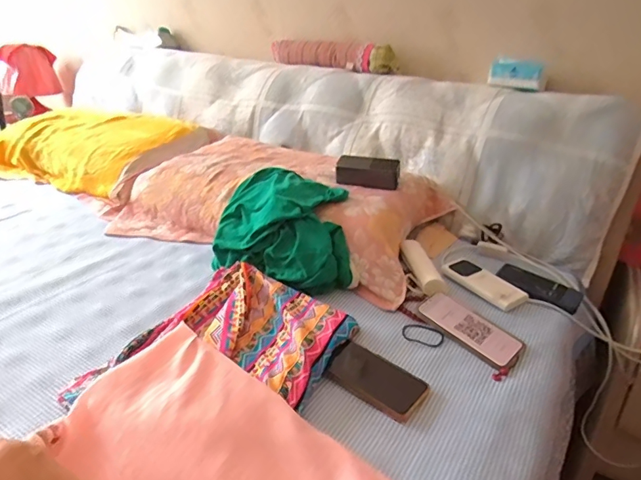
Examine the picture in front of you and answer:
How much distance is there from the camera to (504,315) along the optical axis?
0.802 m

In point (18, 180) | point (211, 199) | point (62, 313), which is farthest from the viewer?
point (18, 180)

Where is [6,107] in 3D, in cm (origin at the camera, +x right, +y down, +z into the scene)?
(-131.3, -55.3, 190.5)

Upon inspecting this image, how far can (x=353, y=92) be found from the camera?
1.224m

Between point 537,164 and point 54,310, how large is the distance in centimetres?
98.0

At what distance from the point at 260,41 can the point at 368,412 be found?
55.67 inches

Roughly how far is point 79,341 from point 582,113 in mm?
1049

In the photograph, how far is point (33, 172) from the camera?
125.3 cm

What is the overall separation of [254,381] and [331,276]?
0.276 metres

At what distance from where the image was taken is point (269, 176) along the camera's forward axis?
949 mm

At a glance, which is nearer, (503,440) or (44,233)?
(503,440)

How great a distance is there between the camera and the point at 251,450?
1.599 ft

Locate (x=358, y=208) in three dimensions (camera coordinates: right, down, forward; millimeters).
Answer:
(73, -59, 885)

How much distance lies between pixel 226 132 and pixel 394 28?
62.1cm

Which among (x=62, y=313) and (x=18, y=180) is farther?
(x=18, y=180)

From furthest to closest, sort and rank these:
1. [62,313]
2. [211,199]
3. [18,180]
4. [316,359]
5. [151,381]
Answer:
1. [18,180]
2. [211,199]
3. [62,313]
4. [316,359]
5. [151,381]

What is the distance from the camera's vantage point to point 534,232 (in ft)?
3.338

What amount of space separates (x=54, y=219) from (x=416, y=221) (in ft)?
2.710

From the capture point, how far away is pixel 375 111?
119.1cm

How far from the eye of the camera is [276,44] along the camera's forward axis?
1475mm

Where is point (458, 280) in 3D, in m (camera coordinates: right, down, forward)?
(0.257, 0.075, 0.868)

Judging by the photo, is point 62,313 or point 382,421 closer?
point 382,421

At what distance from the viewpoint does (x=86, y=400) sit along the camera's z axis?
522 mm
